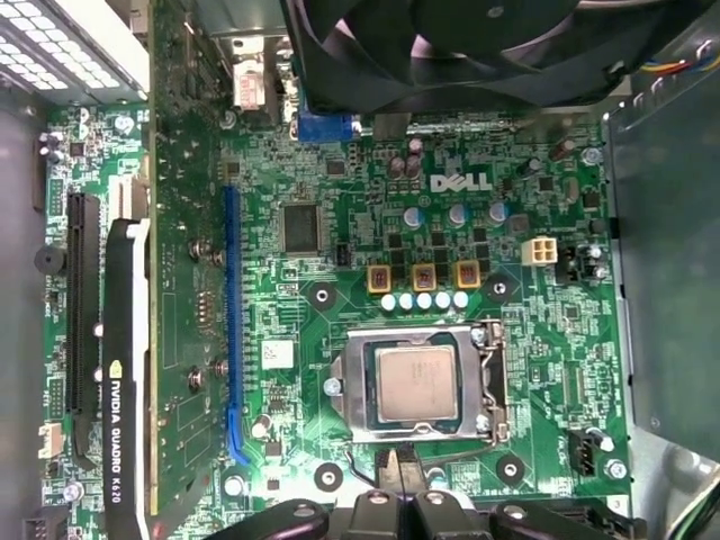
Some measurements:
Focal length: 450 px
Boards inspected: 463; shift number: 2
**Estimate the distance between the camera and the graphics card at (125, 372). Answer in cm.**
11.7

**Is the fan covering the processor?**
No, it's off to the side.

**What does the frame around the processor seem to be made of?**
It seems to be made of metal.

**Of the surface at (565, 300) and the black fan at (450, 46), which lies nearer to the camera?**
black fan at (450, 46)

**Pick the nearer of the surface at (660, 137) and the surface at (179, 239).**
surface at (179, 239)

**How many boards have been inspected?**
463 boards

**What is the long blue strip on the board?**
It is an expansion slot on the motherboard.

